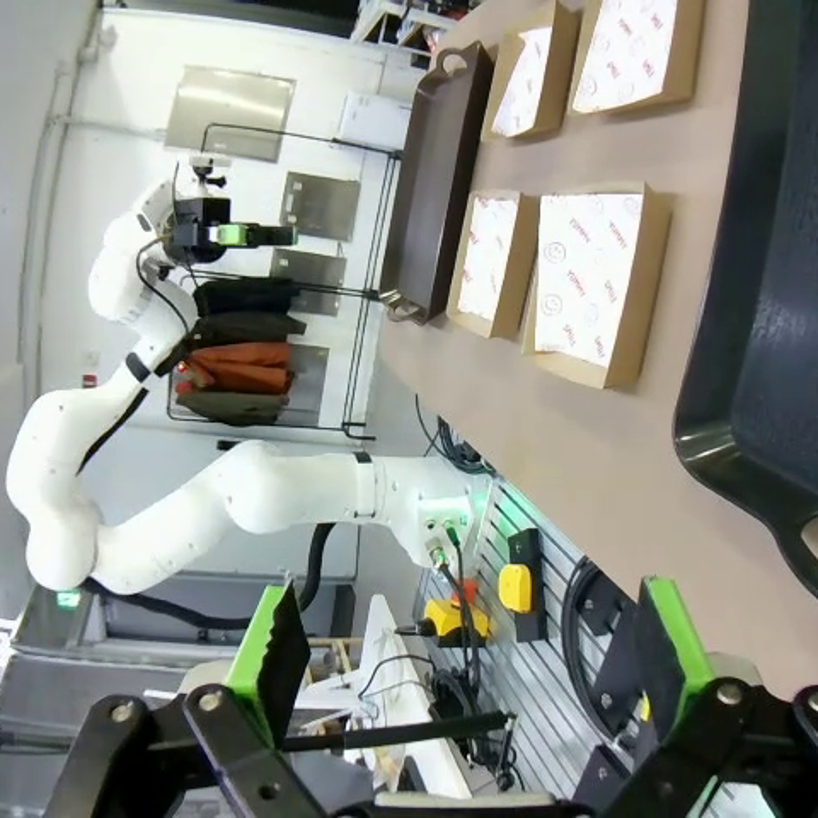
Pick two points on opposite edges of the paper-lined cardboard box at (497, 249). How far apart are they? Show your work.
Actual size ≈ 14.6 cm
Opposite edges: (480, 333), (509, 193)
Size in pixels = √((509 - 480)² + (333 - 193)²) = 143 px
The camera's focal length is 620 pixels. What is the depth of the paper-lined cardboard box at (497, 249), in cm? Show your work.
Depth = focal length · actual size / size in pixels = 620 · 14.6 / 143 = 63.3 cm
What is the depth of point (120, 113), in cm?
338.0
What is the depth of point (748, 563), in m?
0.315
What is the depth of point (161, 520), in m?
0.811
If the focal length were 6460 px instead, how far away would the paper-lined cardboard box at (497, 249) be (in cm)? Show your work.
Depth = focal length · actual size / size in pixels = 6460 · 14.6 / 143 = 659.6 cm
